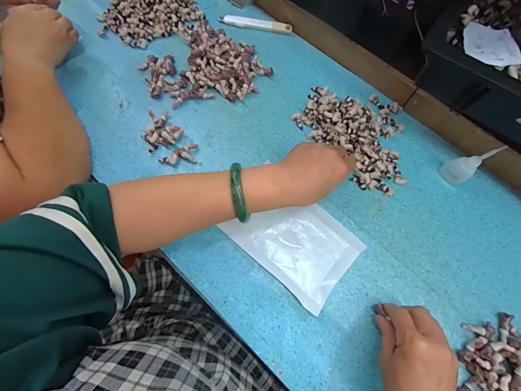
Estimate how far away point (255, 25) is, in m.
0.528
